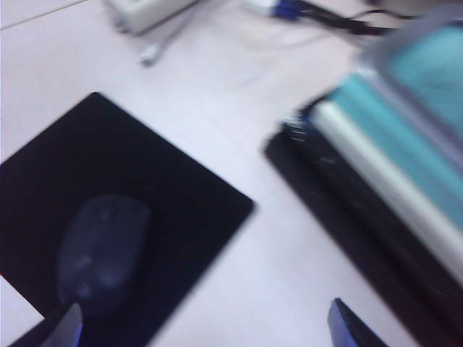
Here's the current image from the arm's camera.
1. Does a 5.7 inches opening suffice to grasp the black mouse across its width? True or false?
true
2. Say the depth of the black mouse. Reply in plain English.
The depth is 9.9 inches.
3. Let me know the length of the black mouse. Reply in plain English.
Probably 3.7 inches.
